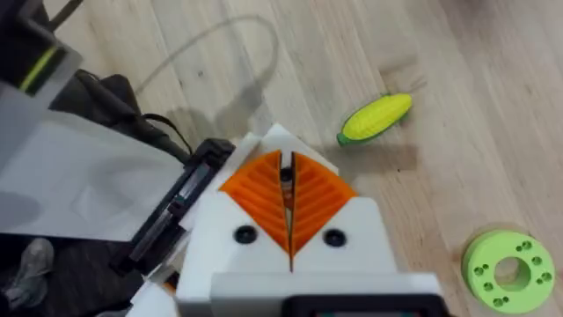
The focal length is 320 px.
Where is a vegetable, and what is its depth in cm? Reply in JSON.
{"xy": [376, 118], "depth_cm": 34.8}
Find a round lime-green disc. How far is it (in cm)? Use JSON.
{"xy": [501, 269], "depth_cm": 36.6}
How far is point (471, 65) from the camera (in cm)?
37.0
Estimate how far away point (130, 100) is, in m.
0.392
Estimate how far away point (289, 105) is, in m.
0.385
